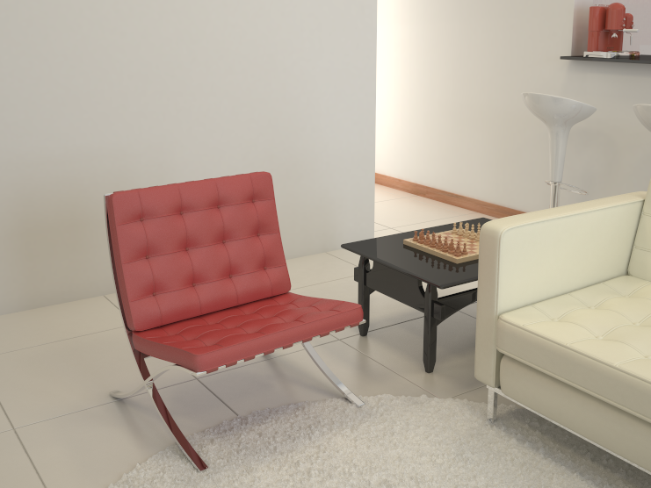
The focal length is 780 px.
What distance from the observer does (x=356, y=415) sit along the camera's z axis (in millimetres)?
2918

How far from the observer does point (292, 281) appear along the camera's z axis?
4375 mm

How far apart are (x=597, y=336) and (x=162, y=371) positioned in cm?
144

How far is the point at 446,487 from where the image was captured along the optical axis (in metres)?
2.48

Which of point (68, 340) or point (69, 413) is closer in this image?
point (69, 413)

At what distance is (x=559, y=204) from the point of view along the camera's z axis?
15.8ft

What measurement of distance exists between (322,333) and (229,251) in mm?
552

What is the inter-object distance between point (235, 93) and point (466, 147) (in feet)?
7.38

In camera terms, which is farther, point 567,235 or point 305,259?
point 305,259

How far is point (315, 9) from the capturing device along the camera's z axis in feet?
14.6

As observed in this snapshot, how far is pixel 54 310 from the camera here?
396 centimetres

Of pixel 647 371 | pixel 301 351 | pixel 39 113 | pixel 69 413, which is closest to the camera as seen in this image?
pixel 647 371

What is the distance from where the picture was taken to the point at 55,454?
2695 mm

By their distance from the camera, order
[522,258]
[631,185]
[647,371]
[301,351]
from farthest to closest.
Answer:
[631,185] → [301,351] → [522,258] → [647,371]

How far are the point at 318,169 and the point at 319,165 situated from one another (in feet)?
0.09

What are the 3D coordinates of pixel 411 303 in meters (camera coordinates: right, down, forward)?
(0.36, 0.25, 3.28)

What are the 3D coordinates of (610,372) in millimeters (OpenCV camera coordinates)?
(835, 376, 2307)

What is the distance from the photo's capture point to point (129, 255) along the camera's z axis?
9.30 ft

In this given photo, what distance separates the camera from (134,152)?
13.3 ft

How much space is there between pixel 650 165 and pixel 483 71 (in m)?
1.51

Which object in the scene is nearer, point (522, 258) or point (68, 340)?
point (522, 258)

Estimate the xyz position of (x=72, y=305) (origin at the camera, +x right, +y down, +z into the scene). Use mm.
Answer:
(-1284, 305, 4032)

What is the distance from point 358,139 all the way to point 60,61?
6.12 feet
